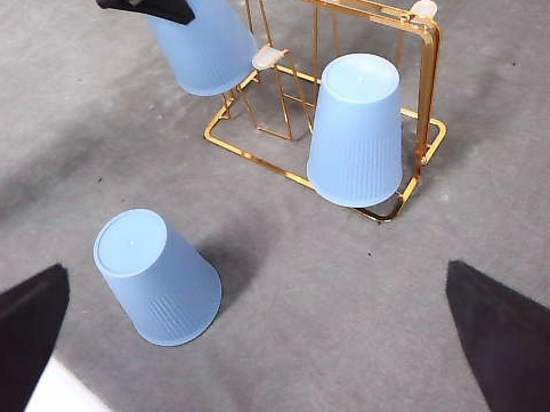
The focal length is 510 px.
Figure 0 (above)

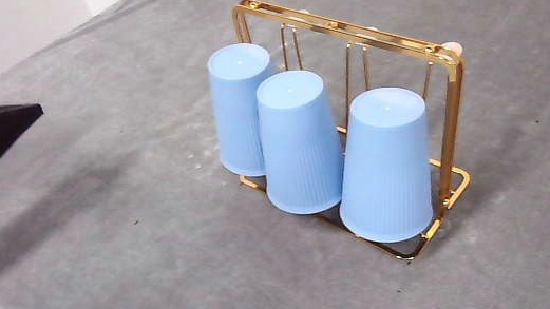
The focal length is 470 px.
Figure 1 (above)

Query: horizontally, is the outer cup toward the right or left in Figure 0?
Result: Left
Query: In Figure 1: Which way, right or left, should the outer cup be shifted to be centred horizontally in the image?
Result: Left
